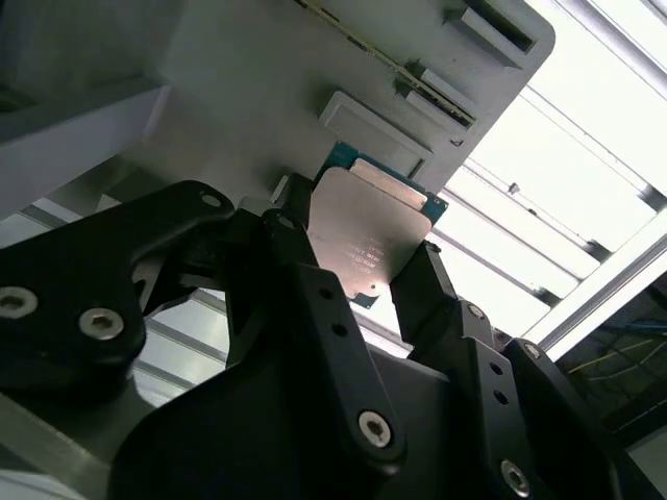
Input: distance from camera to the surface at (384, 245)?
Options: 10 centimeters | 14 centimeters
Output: 14 centimeters
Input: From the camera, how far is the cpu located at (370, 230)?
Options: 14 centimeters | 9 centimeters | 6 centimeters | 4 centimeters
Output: 14 centimeters
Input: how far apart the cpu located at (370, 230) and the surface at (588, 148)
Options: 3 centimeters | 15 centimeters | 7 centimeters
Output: 15 centimeters
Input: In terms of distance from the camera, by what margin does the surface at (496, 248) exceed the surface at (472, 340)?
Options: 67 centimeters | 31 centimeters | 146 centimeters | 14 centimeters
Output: 14 centimeters
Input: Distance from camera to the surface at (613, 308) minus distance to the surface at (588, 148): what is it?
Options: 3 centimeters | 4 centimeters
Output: 4 centimeters
